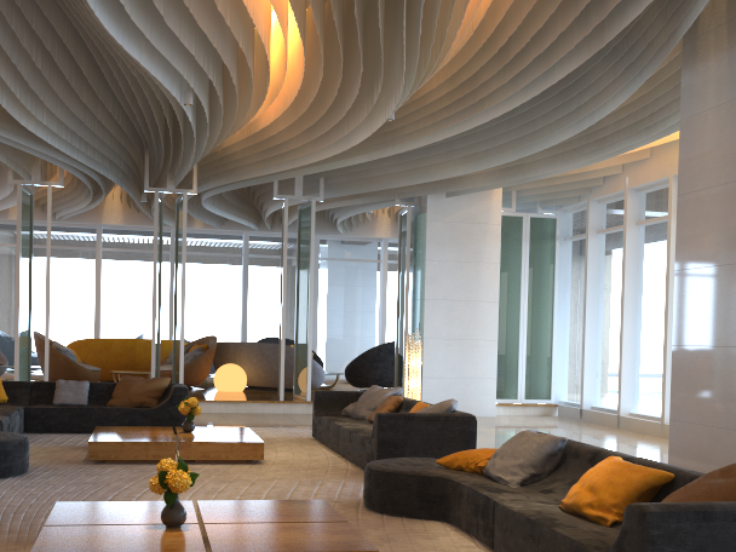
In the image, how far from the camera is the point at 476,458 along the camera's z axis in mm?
7409

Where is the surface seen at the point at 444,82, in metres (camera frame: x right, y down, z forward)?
(0.81, -2.03, 11.52)

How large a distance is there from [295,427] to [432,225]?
4581 mm

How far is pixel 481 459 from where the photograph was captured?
735 centimetres

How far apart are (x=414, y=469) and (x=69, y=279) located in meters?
17.5

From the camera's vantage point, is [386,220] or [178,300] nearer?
[178,300]

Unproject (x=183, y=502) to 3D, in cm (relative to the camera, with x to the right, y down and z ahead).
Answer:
(-110, 135, 635)

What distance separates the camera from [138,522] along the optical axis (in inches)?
223

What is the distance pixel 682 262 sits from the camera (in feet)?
29.0

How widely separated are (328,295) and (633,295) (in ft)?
33.6

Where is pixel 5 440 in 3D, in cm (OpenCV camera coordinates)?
(-296, 134, 878)

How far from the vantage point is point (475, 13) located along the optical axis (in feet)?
29.6

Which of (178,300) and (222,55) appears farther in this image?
(178,300)

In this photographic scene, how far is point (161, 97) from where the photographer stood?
11.7 metres

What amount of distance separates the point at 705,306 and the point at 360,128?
5.38m

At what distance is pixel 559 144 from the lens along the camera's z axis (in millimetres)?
13827

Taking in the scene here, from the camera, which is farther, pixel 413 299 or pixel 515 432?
pixel 413 299

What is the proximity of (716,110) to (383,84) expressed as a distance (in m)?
4.09

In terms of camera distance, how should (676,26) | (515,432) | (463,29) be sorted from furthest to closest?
(515,432)
(463,29)
(676,26)

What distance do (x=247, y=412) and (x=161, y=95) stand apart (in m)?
6.52

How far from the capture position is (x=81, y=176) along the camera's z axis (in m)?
16.5

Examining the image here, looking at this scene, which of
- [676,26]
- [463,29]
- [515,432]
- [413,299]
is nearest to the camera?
[676,26]

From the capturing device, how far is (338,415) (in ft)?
41.0
